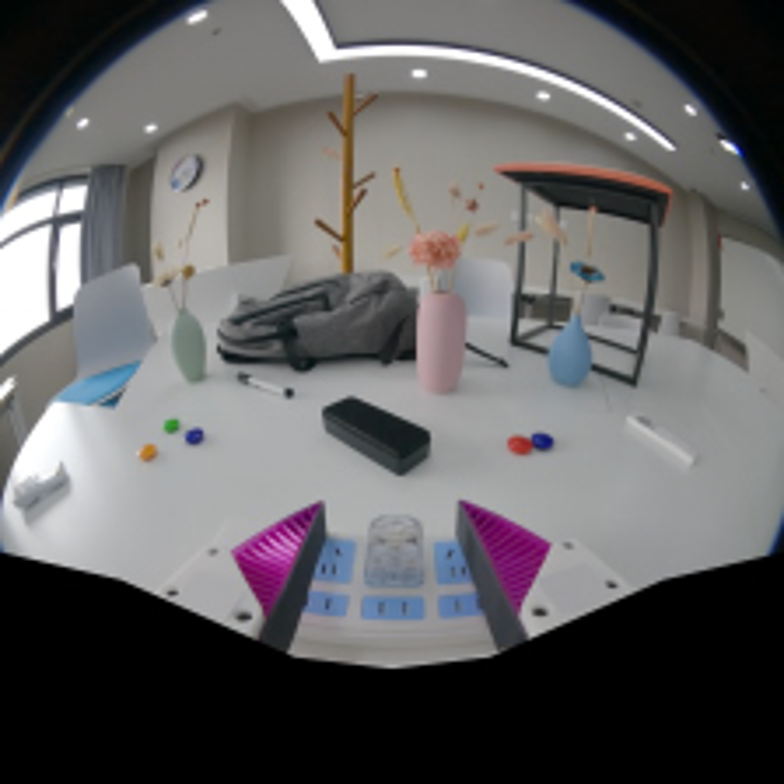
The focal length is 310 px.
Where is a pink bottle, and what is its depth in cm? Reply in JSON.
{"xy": [442, 316], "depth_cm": 43.4}
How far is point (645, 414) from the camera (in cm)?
40.5
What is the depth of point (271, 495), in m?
0.27
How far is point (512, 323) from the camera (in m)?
0.71
